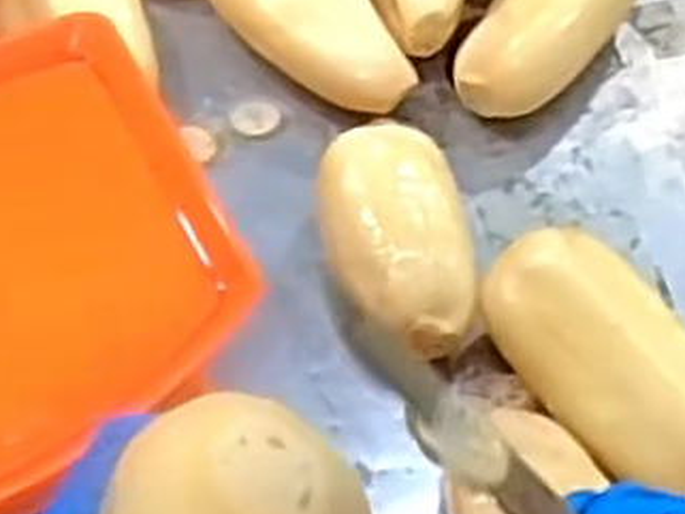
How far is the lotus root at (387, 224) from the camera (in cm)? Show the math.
Opposite edges: (373, 122), (432, 358)
Physical span ≈ 12.4 cm
Span in the image = sqrt((432 - 373)^2 + (358 - 122)^2) = 243 px
Focal length ≈ 1370 px
Depth = focal length * physical span / span in the image = 1370 * 12.4 / 243 = 69.9 cm
